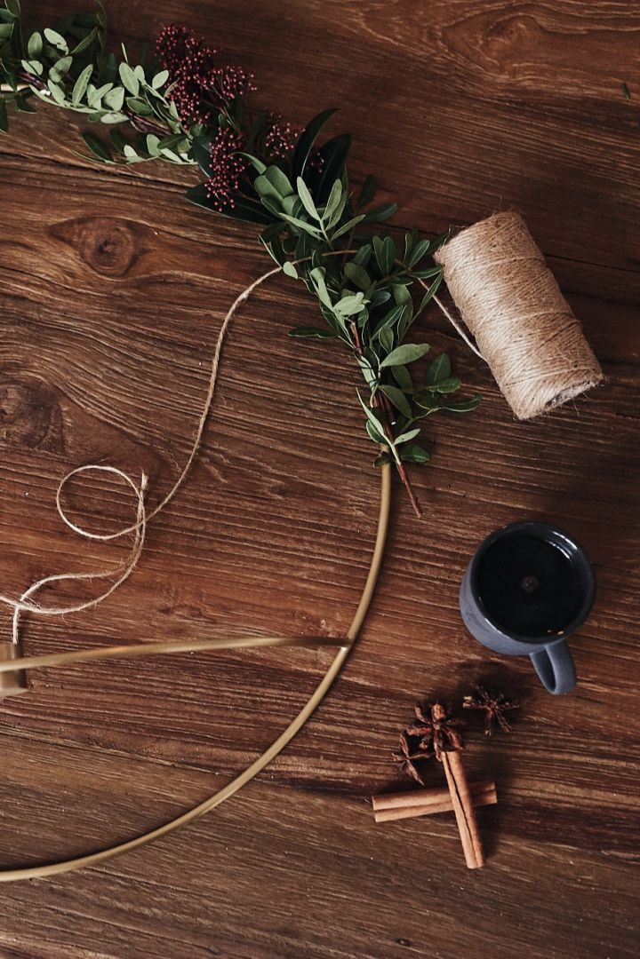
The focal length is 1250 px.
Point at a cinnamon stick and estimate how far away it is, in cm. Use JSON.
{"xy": [426, 802], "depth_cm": 80.2}
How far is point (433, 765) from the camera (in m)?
0.81
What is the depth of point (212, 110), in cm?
79.1
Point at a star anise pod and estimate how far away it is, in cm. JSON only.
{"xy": [436, 732], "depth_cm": 79.6}
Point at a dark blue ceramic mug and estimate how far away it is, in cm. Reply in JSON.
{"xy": [529, 598], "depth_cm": 76.1}
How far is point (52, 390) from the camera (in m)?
0.83
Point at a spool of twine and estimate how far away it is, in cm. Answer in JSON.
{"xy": [518, 315], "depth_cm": 76.8}
